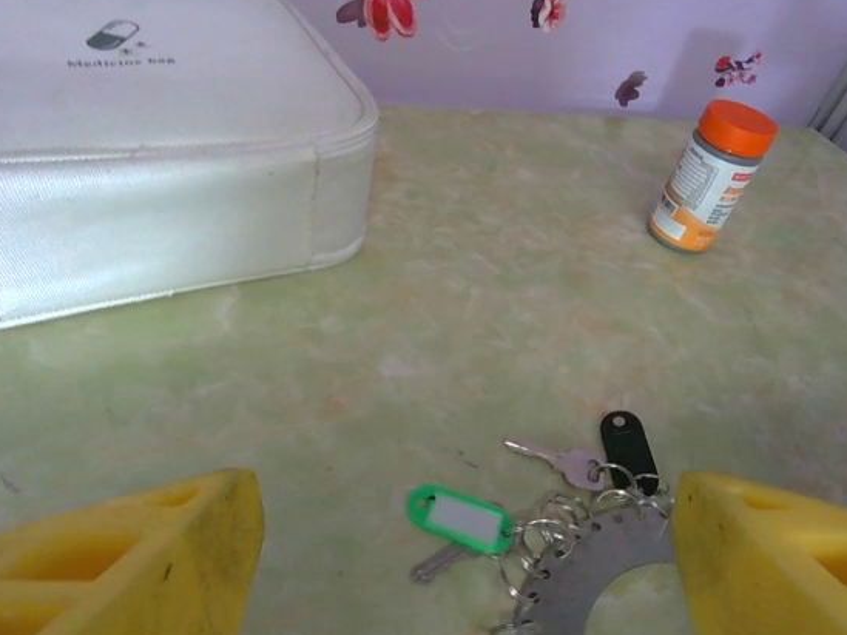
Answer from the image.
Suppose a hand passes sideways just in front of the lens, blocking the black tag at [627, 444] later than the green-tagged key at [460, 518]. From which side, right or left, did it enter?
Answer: left
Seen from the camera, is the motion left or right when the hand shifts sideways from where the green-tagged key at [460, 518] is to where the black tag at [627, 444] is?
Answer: right
